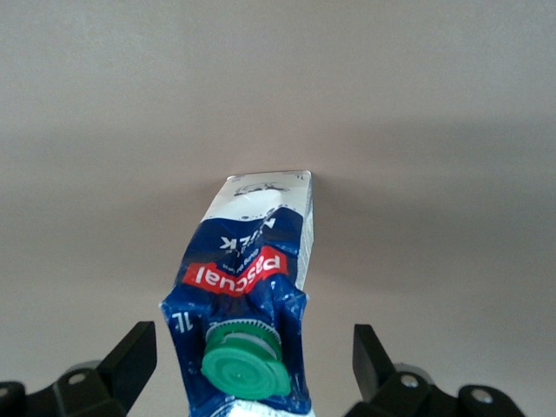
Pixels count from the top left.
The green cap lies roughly 4.1 centimetres from the fingertips.
